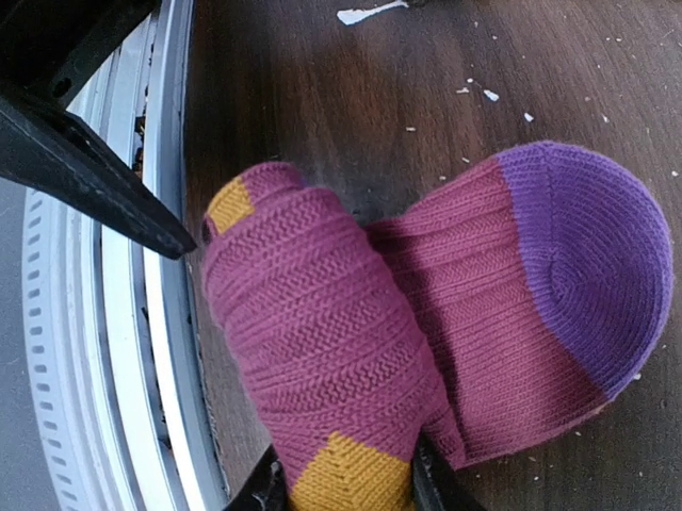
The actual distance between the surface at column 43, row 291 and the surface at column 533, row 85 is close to 25.9 cm.
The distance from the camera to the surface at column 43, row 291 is 15.6 cm.
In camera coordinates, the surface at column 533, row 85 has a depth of 11.1 cm.
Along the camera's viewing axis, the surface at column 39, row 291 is 15.7 cm out.
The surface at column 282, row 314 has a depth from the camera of 6.7 cm.
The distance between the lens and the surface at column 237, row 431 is 12.0 cm.
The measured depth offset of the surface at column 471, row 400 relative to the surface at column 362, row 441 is 2.5 cm.
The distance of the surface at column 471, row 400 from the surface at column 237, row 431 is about 8.5 cm.
